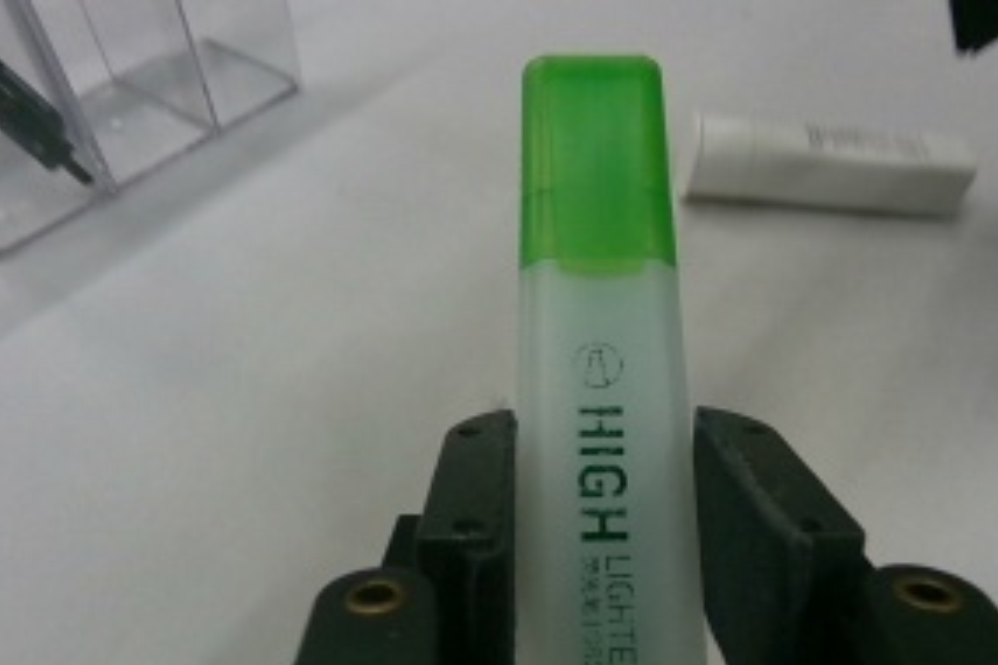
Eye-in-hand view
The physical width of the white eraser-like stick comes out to 2.4 centimetres.
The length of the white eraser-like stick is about 8.5 centimetres.
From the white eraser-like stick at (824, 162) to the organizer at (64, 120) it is 22.1 centimetres.
